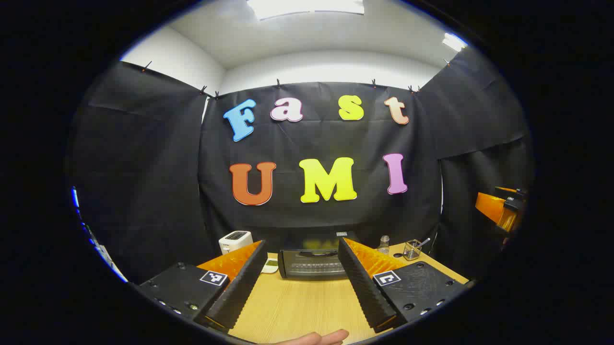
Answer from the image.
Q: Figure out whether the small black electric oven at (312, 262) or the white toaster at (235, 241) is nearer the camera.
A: Looks like the small black electric oven.
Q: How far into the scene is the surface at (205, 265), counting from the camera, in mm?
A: About 76 millimetres.
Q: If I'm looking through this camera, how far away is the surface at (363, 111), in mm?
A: Its depth is about 954 millimetres.
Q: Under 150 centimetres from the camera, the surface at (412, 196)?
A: yes
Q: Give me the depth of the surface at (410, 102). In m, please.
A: 0.868 metres.
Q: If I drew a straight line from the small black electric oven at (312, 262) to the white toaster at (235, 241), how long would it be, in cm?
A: The distance is about 37.8 centimetres.
